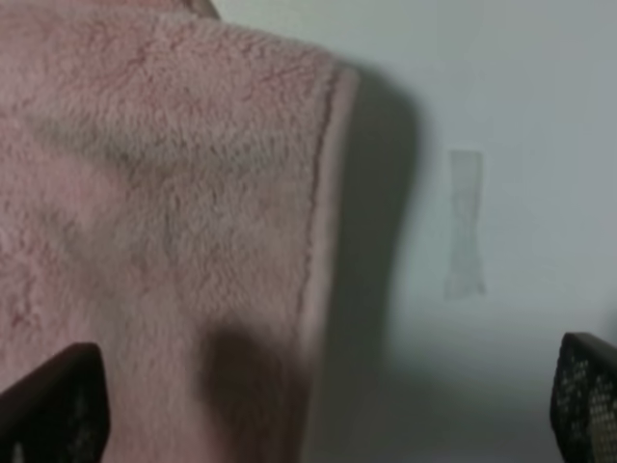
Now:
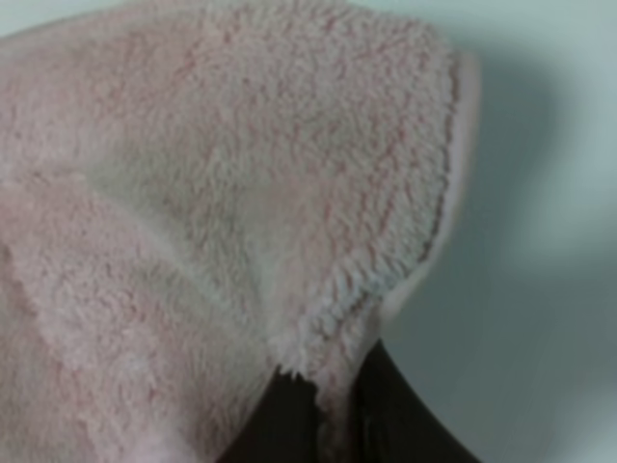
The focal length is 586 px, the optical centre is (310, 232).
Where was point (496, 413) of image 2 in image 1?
out of view
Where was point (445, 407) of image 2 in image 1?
out of view
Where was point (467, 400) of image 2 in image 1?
out of view
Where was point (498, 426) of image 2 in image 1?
out of view
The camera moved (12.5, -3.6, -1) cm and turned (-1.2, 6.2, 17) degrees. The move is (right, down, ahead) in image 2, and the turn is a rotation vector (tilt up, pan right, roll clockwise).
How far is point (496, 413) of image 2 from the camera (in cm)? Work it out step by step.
In image 1: out of view, so can't triangulate
Depth by eye ≈ 19.1 cm
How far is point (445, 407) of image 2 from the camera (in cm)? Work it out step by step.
In image 1: out of view, so can't triangulate
Depth by eye ≈ 19.0 cm
